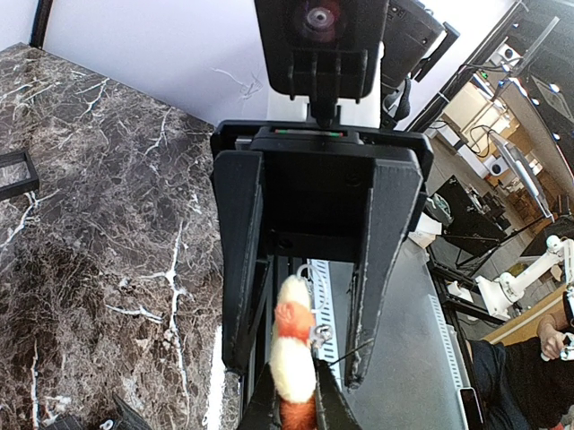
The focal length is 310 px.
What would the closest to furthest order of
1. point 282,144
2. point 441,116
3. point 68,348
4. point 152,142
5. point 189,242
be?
point 282,144, point 68,348, point 189,242, point 152,142, point 441,116

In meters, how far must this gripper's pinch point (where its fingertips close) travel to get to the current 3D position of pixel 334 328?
0.413

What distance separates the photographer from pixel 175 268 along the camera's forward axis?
398mm

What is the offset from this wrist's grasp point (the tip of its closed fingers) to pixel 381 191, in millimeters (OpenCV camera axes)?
(33, -62, 14)

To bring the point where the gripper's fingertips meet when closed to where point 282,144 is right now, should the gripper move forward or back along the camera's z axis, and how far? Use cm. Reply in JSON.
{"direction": "forward", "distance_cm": 3.2}

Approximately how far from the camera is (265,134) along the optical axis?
13.0cm

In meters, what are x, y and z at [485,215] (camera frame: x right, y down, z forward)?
(2.302, 0.032, 2.982)

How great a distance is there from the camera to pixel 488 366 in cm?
70.9

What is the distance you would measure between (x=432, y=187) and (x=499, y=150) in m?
3.333

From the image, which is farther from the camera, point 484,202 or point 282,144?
point 484,202

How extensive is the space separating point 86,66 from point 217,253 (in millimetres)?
628

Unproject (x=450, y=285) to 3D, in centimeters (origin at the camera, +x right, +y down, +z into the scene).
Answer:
(48.8, 21.2, 79.0)

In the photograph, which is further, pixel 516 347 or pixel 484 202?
pixel 484 202

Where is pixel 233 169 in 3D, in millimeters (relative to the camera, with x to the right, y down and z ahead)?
(-19, -16, 116)

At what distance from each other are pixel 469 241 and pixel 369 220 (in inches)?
138.70

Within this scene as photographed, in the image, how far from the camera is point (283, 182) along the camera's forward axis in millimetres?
134

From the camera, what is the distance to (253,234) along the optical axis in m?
0.105

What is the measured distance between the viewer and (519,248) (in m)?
3.670

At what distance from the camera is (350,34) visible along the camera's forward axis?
0.270 ft

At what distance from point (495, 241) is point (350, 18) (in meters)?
3.534

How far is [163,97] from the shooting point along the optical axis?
697mm

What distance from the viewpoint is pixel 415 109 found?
2.334 ft

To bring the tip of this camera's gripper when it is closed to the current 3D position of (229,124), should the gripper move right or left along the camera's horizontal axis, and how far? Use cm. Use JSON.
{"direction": "left", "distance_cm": 2.8}

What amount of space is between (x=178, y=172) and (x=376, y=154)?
0.468m

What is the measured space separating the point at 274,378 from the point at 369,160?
0.086m

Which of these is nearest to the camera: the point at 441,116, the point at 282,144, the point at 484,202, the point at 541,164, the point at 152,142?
the point at 282,144

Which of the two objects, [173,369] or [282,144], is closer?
[282,144]
